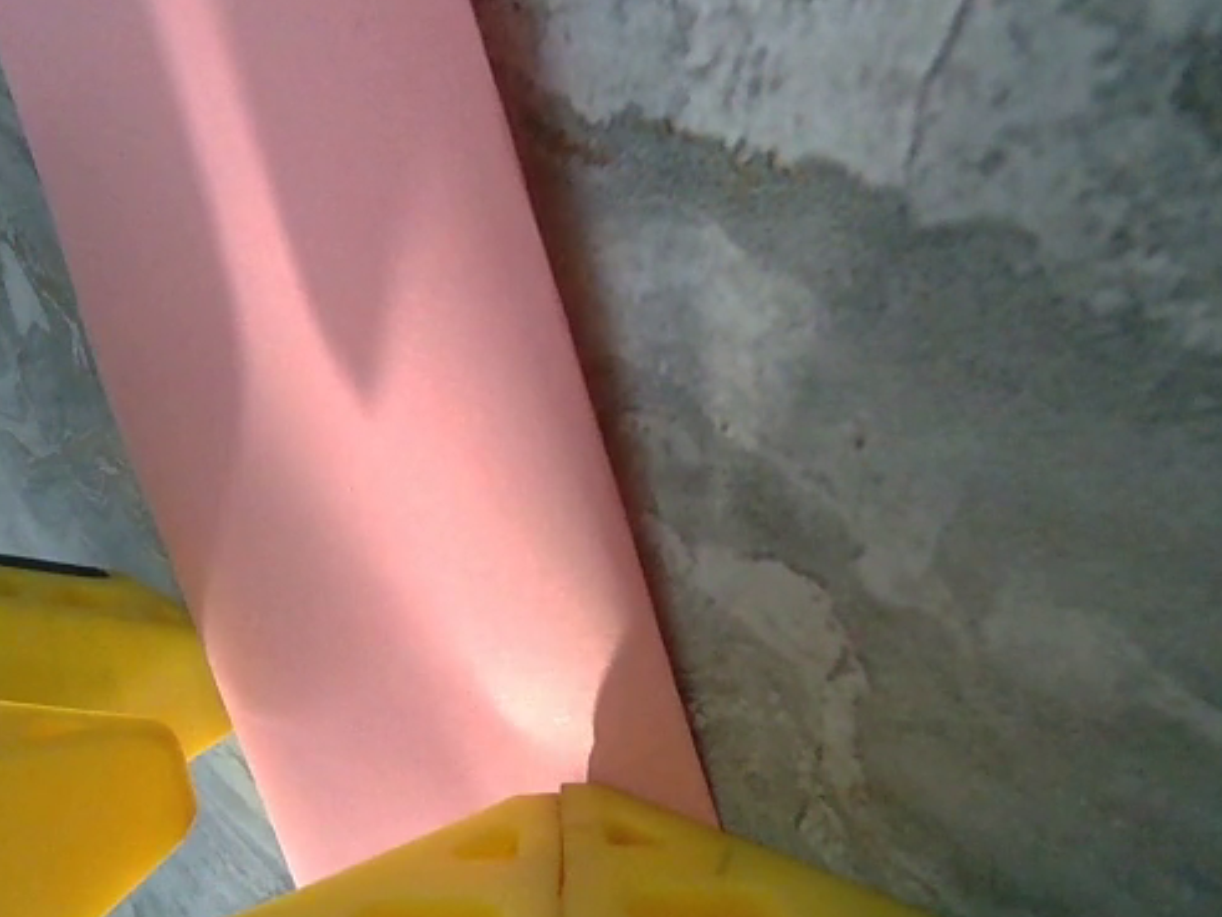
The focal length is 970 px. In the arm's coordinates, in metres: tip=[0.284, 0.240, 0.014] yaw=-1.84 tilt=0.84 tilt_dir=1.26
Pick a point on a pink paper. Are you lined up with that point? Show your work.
Pink paper: pixel (242, 50)
Going straight down, the gripper lands at: (579, 827)
Error right in the picture ≈ -0.042 m
Error up in the picture ≈ 0.069 m
Picture right, in the arm's axes = (cos(yaw), sin(yaw)) = (cos(-1.84), sin(-1.84)) = (-0.266, -0.964)
Picture up, in the arm's axes = (-sin(yaw), cos(yaw)) = (0.964, -0.266)
Move = error right * picture right + error up * picture up = -0.042 * (-0.266, -0.964) + 0.069 * (0.964, -0.266) = (0.078, 0.022) m
Goal = tip + move = (0.284, 0.240) + (0.078, 0.022) = (0.362, 0.262) m
Distance to move = sqrt(0.078^2 + 0.022^2) = 0.081 m
Lined up (within 0.02 m)? 0.081 >= 0.02, so no
